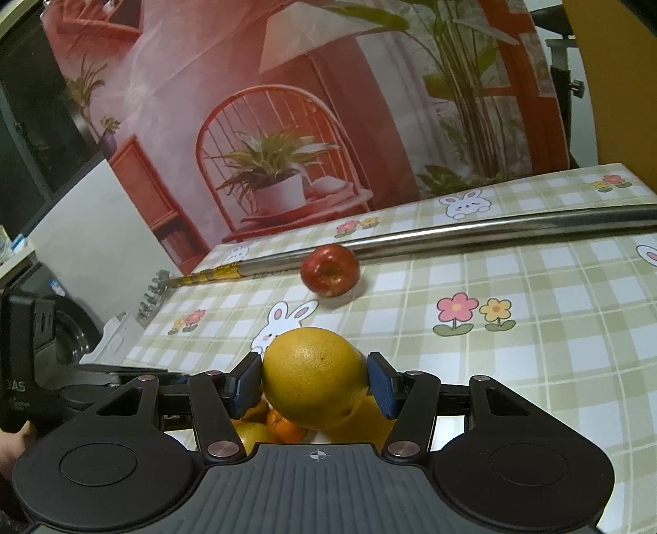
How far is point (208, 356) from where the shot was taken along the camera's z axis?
0.40m

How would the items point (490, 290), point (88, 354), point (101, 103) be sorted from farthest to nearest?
point (88, 354) → point (101, 103) → point (490, 290)

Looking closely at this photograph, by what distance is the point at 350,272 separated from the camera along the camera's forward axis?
35.6 centimetres

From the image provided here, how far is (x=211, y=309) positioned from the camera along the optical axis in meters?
0.51

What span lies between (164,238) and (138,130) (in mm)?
390

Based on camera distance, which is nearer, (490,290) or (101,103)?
(490,290)

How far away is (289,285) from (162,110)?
0.65m

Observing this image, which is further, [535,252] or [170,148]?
[170,148]

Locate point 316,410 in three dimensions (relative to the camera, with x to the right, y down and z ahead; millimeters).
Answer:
(1, 50, 118)

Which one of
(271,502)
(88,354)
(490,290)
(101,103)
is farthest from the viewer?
(88,354)

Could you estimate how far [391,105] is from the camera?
22.02 inches

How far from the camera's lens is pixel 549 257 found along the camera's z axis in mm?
255

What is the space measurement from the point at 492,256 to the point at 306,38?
569 mm

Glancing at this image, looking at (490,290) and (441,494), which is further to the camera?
(490,290)

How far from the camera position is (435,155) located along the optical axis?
0.61 meters

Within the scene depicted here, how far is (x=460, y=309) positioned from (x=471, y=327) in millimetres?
27

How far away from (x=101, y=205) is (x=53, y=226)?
1.081ft

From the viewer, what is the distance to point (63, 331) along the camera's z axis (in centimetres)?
119.7

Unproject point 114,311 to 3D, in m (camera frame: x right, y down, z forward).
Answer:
(-1.070, 0.134, 1.390)

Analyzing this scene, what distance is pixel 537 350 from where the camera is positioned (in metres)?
0.20

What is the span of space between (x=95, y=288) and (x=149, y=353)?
1199mm

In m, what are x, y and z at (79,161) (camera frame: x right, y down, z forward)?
(-1.308, -0.697, 1.224)

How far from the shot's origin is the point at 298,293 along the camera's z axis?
1.388 feet
